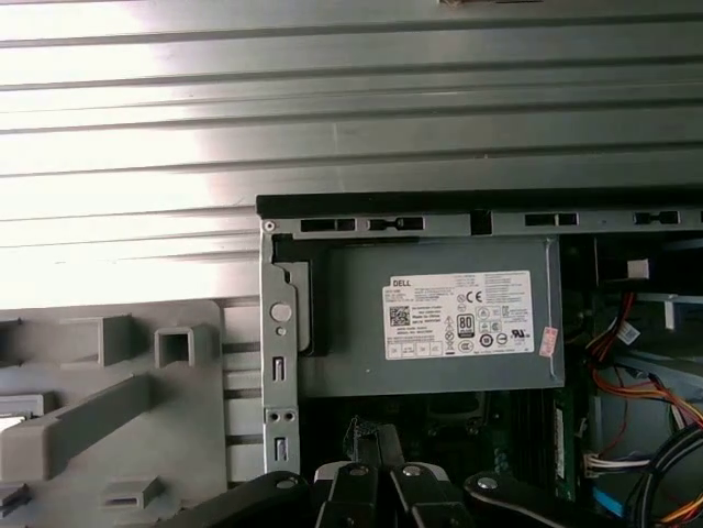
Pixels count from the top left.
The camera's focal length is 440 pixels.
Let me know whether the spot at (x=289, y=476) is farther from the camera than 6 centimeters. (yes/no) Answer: yes
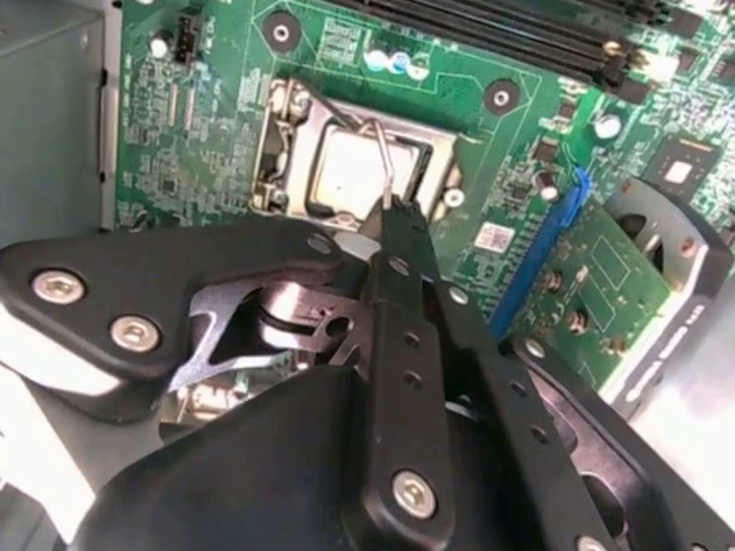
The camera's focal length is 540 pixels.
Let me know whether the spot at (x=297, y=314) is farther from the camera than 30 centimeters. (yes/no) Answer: no
